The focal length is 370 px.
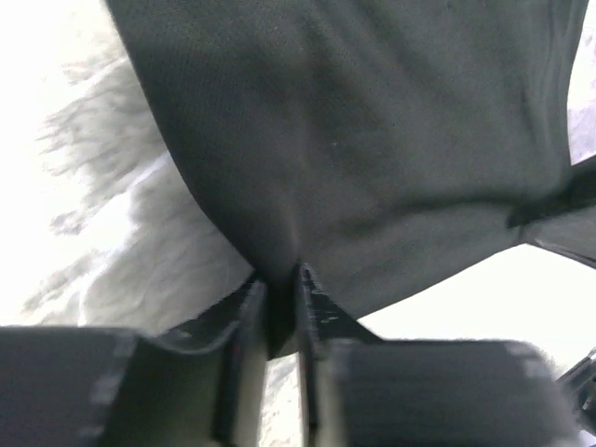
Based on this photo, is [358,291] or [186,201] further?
[358,291]

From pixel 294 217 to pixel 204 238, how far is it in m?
0.038

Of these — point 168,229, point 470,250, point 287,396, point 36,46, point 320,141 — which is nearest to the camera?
point 36,46

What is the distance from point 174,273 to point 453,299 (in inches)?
7.12

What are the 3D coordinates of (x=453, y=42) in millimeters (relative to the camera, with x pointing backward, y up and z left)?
(-170, 86, -74)

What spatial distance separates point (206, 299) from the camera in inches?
5.59

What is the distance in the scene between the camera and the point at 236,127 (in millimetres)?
128

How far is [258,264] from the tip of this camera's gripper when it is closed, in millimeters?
11

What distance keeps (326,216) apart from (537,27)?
0.165 meters

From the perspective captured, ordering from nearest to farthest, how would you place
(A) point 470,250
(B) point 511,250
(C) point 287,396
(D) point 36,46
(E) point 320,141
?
(D) point 36,46 → (E) point 320,141 → (C) point 287,396 → (A) point 470,250 → (B) point 511,250

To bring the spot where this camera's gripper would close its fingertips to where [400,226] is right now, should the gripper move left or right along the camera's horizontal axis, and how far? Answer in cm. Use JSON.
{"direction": "right", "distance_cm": 5.8}

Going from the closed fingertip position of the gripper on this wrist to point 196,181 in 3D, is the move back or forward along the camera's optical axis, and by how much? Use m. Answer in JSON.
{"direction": "back", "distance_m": 0.023}

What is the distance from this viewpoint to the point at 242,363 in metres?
0.081

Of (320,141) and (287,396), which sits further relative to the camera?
(287,396)

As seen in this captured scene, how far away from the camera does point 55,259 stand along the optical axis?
11.1cm

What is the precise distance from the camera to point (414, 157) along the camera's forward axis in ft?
0.574

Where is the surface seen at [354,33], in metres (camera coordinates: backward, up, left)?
(-0.141, 0.075, -0.022)

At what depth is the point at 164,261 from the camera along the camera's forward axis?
0.423ft

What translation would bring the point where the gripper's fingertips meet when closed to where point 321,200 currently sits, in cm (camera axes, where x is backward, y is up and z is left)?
(-0.6, 2.8, -1.7)

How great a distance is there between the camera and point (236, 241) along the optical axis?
0.140 metres

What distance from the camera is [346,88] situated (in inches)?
5.72

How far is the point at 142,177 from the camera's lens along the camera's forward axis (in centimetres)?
11.8

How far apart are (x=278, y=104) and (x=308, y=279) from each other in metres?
0.065

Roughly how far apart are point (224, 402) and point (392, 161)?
5.22 inches

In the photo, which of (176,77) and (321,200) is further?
(321,200)

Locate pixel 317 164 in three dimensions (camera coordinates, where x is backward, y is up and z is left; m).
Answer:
(-0.151, 0.025, -0.008)

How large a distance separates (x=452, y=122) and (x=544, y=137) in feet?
0.285
